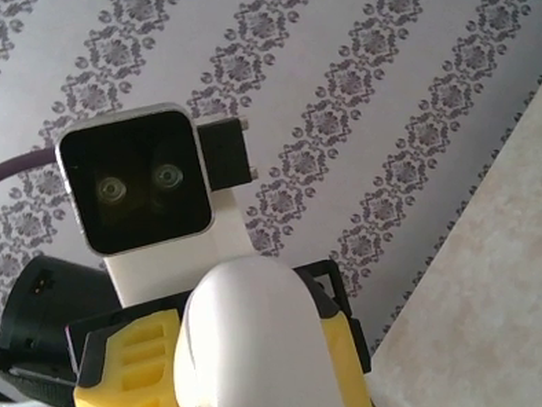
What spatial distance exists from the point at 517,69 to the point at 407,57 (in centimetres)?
16.4

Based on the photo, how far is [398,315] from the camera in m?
0.715

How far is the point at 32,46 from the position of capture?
2.112 feet

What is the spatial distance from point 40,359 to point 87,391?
5.65 inches

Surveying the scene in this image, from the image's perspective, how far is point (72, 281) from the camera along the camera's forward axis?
0.858 feet

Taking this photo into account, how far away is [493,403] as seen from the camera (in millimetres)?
496

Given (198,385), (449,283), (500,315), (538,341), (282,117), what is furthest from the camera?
(282,117)

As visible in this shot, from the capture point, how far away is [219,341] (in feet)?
0.281

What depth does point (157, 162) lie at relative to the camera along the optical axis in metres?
0.172

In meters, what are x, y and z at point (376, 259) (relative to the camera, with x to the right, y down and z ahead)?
(0.151, 0.080, 0.769)

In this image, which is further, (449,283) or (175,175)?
(449,283)

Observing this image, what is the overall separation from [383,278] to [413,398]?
20.7 centimetres

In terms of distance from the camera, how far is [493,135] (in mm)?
763

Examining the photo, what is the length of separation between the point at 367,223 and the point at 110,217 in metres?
0.613

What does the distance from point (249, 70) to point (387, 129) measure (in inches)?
7.91

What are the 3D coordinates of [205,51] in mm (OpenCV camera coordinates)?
(-80, -185, 678)

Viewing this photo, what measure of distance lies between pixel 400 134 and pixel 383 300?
24.0cm

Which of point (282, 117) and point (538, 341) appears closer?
point (538, 341)

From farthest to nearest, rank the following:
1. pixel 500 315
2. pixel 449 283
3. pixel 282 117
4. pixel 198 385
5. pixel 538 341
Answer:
pixel 282 117 → pixel 449 283 → pixel 500 315 → pixel 538 341 → pixel 198 385

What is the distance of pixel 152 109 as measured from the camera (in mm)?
174

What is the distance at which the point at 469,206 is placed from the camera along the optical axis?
694mm

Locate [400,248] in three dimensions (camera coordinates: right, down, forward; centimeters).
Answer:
(18.7, 6.5, 77.2)

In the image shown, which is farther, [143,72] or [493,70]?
[493,70]
